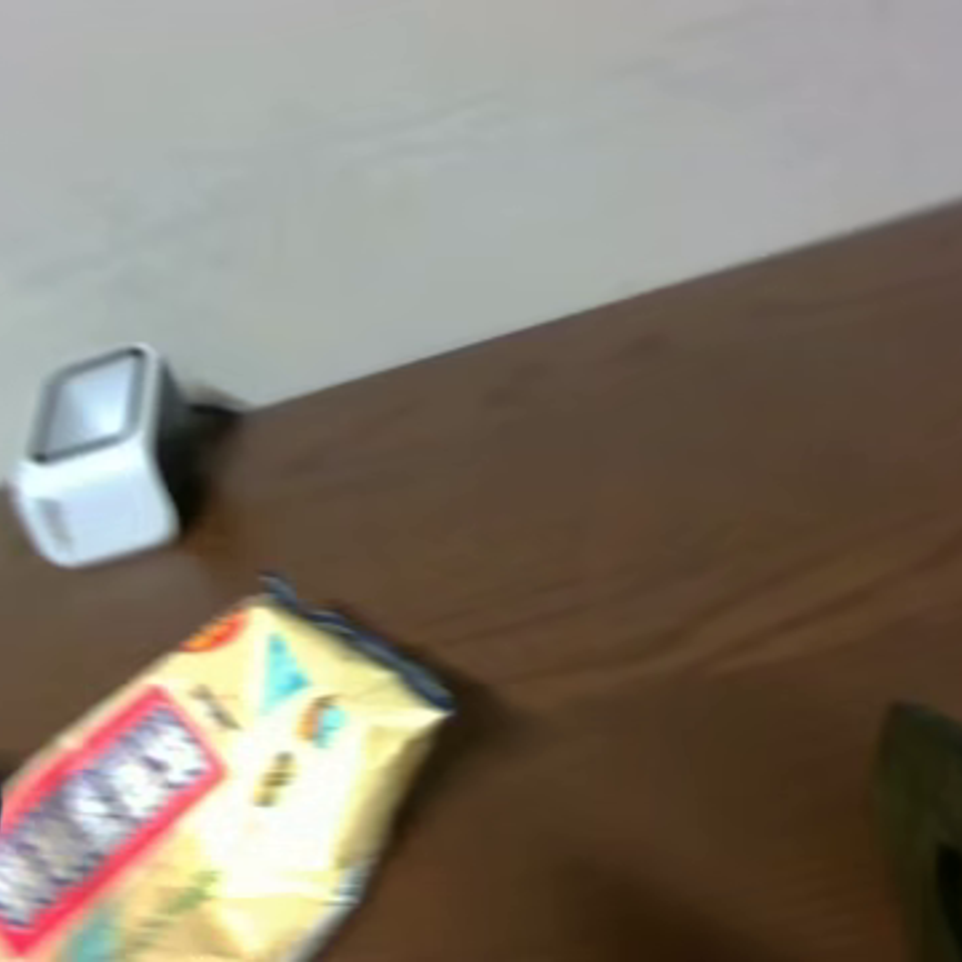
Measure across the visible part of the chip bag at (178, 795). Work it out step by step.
Physical size ≈ 10.9 cm
Edges: (57, 737), (362, 885)
Apparent size = sqrt((362 - 57)^2 + (885 - 737)^2) = 339 px
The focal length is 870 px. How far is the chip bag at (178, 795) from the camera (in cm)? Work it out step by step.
Distance from the camera = focal length * physical size / apparent size = 870 * 10.9 / 339 = 28.0 cm
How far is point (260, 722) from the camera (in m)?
0.290
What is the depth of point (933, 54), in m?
0.533
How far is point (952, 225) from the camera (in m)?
0.547
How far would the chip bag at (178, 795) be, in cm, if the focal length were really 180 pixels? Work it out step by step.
Distance from the camera = focal length * physical size / apparent size = 180 * 10.9 / 339 = 5.8 cm
